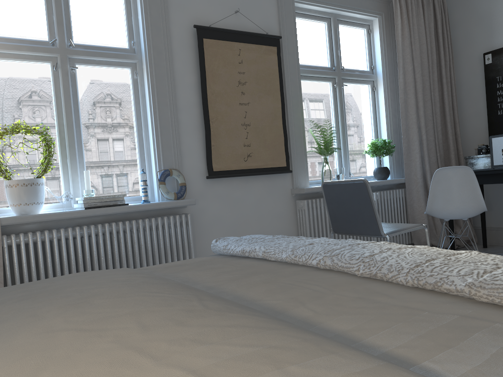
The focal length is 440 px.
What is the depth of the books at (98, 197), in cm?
280.4
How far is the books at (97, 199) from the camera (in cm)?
280.2
